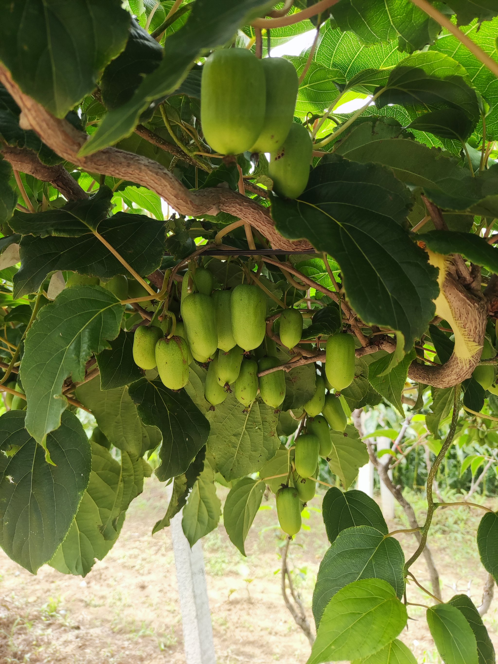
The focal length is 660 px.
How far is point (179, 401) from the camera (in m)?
0.444
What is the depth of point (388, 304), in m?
0.260
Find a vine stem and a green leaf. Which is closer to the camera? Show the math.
Vine stem: pixel (432, 476), depth ≈ 44.1 cm
Green leaf: pixel (364, 242), depth ≈ 27.4 cm
Compare the depths: 27.4 < 44.1
Closer to the camera: green leaf
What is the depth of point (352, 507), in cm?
51.7
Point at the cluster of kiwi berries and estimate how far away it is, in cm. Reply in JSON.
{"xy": [256, 115], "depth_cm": 25.3}
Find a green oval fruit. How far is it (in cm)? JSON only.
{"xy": [232, 100], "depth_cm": 24.7}
